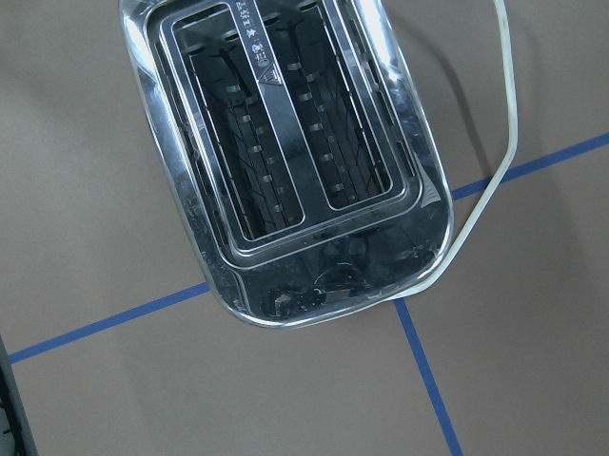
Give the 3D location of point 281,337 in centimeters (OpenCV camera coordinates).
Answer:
(-2.3, 10.7, 43.9)

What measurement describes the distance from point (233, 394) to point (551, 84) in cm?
43.4

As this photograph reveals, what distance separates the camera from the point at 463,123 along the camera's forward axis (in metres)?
0.430

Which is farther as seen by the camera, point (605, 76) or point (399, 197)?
point (605, 76)

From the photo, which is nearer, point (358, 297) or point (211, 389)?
point (358, 297)

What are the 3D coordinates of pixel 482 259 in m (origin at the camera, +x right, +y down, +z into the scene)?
(0.171, 0.029, 0.423)

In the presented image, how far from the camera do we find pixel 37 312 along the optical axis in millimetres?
465

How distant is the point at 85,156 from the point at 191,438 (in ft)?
1.025

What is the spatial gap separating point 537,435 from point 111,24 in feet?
1.950

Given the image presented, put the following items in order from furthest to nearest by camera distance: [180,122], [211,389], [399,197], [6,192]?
[6,192]
[211,389]
[180,122]
[399,197]

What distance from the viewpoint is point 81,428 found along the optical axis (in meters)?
0.454

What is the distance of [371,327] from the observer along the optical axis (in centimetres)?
43.0

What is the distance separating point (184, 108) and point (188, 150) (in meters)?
0.029

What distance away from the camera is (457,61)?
0.433 m

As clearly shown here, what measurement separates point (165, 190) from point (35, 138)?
15.7cm

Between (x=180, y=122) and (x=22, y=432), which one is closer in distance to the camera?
(x=180, y=122)

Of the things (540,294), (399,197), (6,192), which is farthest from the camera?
(6,192)

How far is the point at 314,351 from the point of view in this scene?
43.5cm

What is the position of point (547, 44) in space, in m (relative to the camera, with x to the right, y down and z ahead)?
(0.235, -0.180, 0.425)

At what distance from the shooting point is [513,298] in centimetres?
41.8

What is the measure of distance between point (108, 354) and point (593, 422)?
0.474 m

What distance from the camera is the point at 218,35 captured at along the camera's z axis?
0.980ft

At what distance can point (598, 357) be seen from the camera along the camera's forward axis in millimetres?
408
